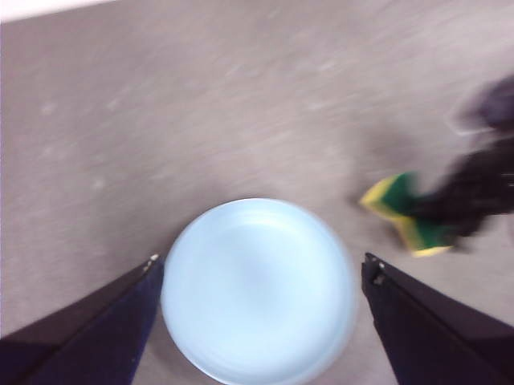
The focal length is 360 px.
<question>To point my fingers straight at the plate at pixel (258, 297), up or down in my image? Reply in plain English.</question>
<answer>In the picture, down.</answer>
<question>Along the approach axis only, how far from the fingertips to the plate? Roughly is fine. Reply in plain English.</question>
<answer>About 226 millimeters.</answer>
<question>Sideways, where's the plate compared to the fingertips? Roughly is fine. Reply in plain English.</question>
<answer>Best guess: 7 millimeters to the left.</answer>
